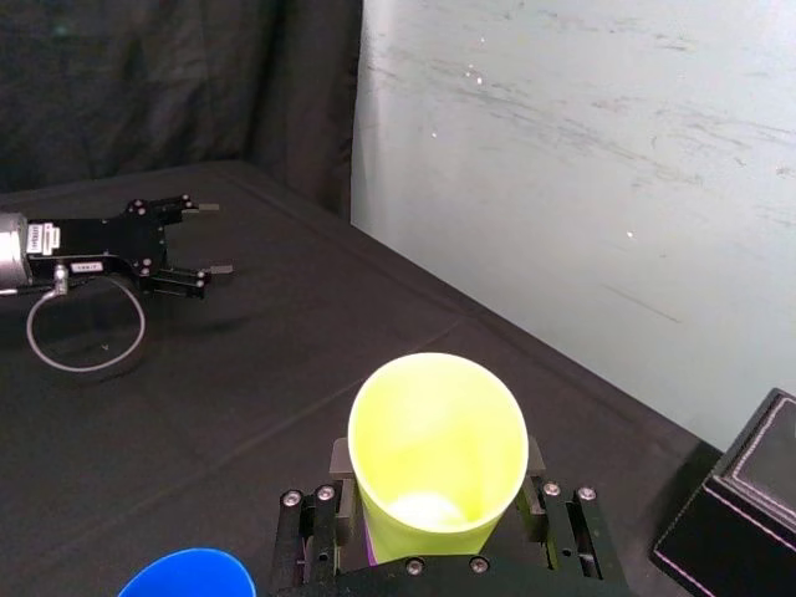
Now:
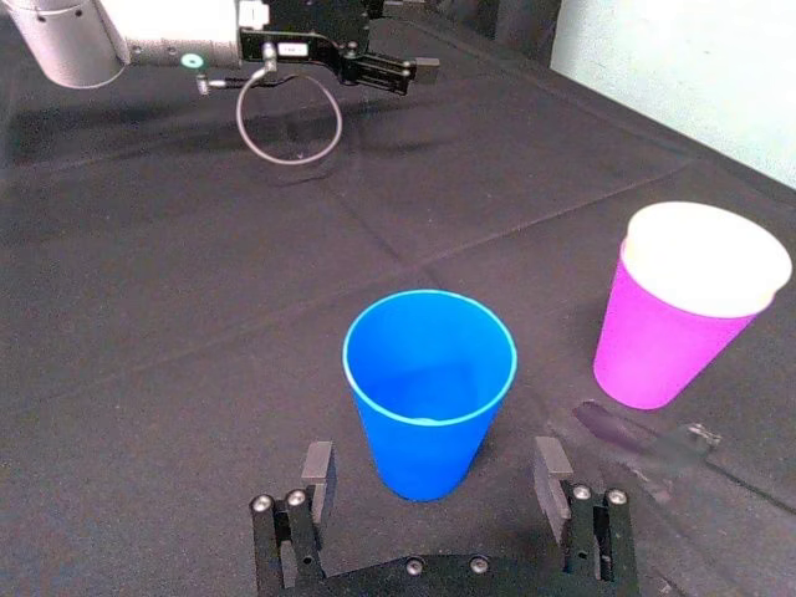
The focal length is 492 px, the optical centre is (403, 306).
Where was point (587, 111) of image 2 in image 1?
[382, 272]
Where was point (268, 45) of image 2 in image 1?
[59, 267]
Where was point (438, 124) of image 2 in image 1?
[247, 297]
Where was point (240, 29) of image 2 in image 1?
[28, 255]
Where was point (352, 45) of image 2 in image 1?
[146, 262]
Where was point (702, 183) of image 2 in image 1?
[469, 341]
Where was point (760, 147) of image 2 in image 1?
[532, 276]
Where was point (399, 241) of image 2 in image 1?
[201, 439]
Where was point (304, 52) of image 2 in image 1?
[99, 268]
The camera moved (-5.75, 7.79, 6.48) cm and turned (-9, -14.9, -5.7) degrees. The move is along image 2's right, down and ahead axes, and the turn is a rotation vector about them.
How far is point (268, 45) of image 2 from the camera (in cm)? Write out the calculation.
In image 1: (59, 267)
Lens distortion: small
Without the rotation = (59, 267) rotated by (9, 14.9, 5.7) degrees = (225, 173)
Parallax in y = 173 - 45 = 128 px
Pixels from centre = 173 - 306 = -133 px
Depth = (focal length · move down - pixels from centre · move ahead) / parallax = (492 · 7.79 - (-133) · 6.48) / 128 = (3832.68 - (-861.84)) / 128 = 4694.52 / 128 = 36.7 cm
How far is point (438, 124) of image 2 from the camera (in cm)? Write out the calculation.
In image 1: (247, 297)
Lens distortion: small
Without the rotation = (247, 297) rotated by (9, 14.9, 5.7) degrees = (384, 212)
Parallax in y = 212 - 124 = 88 px
Pixels from centre = 212 - 306 = -94 px
Depth = (focal length · move down - pixels from centre · move ahead) / parallax = (492 · 7.79 - (-94) · 6.48) / 88 = (3832.68 - (-609.12)) / 88 = 4441.8 / 88 = 50.5 cm
